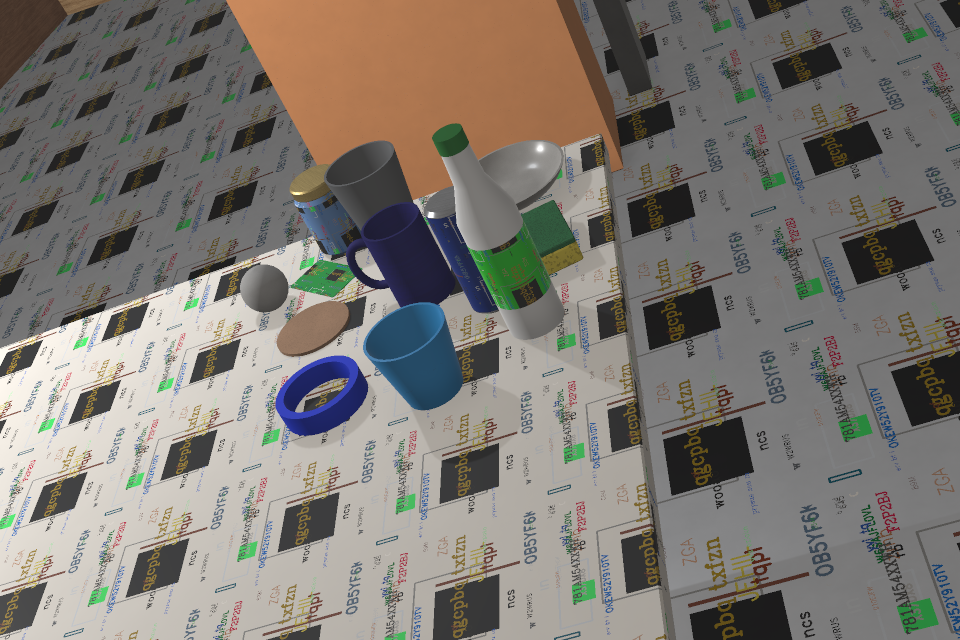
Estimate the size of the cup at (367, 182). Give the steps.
Actual span ≈ 8.0 cm
Endpoints: (338, 198), (400, 166)
Apparent span = √((400 - 338)² + (198 - 166)²) = 70 px
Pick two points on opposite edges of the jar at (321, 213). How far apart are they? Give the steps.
Actual span ≈ 5.1 cm
Endpoints: (304, 221), (341, 204)
Apparent span = √((341 - 304)² + (221 - 204)²) = 41 px
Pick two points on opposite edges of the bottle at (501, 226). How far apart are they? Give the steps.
Actual span ≈ 5.8 cm
Endpoints: (466, 244), (521, 217)
Apparent span = √((521 - 466)² + (244 - 217)²) = 61 px
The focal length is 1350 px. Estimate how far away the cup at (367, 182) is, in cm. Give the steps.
Depth = focal length × actual span / apparent span = 1350 × 8.0 / 70 = 154.3 cm
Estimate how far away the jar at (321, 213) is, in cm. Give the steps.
Depth = focal length × actual span / apparent span = 1350 × 5.1 / 41 = 167.9 cm
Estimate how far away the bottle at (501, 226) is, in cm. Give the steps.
Depth = focal length × actual span / apparent span = 1350 × 5.8 / 61 = 128.4 cm
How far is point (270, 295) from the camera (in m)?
1.566
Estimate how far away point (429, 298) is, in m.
1.459
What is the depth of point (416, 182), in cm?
279.2
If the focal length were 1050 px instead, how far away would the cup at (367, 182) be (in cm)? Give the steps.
Depth = focal length × actual span / apparent span = 1050 × 8.0 / 70 = 120.0 cm
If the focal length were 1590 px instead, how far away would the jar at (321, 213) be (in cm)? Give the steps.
Depth = focal length × actual span / apparent span = 1590 × 5.1 / 41 = 197.8 cm
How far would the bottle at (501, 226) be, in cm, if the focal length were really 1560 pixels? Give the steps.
Depth = focal length × actual span / apparent span = 1560 × 5.8 / 61 = 148.3 cm
